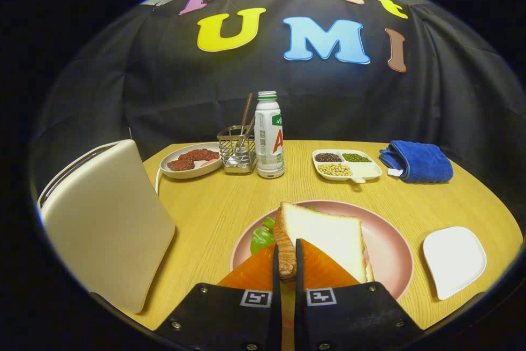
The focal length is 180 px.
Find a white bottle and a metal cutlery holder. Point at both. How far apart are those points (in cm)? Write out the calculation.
White bottle: at (268, 135), depth ≈ 33.5 cm
Metal cutlery holder: at (236, 149), depth ≈ 38.5 cm
Gap across the image ≈ 8.3 cm
Depth gap = 38.5 − 33.5 = 5.0 cm
Straight-line distance = √(gap across the image² + depth gap²) = √(8.3² + 5.0²) = 9.7 cm
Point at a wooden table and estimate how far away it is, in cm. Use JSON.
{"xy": [210, 200], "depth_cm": 31.1}
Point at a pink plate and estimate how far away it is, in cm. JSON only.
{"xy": [391, 244], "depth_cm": 18.7}
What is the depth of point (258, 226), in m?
0.213
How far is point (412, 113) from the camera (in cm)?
66.6
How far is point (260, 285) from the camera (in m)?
0.078
